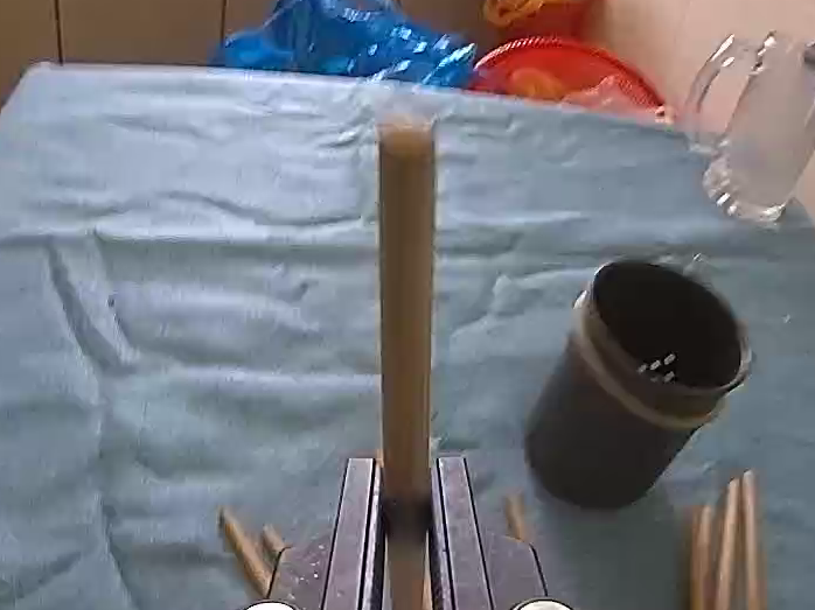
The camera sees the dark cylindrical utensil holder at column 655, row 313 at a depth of 33.2 cm.
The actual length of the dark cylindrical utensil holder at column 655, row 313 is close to 12.4 cm.
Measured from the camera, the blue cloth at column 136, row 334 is 36.5 cm away.
